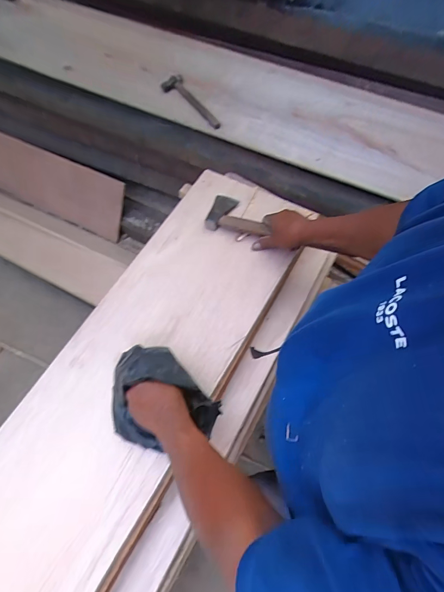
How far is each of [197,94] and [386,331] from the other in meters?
1.315

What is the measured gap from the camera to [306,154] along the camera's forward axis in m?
1.148

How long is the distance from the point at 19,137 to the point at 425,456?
7.026 ft

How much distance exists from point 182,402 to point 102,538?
11.05 inches

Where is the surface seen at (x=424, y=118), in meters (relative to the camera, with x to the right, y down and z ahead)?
(0.716, -0.627, 1.191)

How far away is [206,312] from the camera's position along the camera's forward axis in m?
0.687

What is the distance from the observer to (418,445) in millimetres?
176

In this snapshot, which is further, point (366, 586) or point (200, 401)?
point (200, 401)

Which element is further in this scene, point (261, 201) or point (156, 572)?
point (261, 201)

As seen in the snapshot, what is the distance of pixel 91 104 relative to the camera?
4.559 ft

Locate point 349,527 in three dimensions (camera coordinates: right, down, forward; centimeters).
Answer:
(8.0, 14.5, 21.1)

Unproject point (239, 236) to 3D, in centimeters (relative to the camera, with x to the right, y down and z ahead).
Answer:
(3.9, -13.3, 75.0)

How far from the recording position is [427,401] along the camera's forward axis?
185 mm

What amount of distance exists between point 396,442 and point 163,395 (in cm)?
38.1

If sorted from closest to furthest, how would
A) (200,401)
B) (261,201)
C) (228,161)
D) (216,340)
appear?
(200,401)
(216,340)
(261,201)
(228,161)

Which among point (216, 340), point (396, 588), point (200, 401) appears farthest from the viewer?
point (216, 340)

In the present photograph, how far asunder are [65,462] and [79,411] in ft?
0.282

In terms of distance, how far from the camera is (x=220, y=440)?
2.130 feet

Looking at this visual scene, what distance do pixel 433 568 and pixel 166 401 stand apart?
0.393m

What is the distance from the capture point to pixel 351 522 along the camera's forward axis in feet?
0.682

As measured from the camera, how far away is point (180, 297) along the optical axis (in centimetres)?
71.0

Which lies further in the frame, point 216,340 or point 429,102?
point 429,102

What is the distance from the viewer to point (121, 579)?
557mm
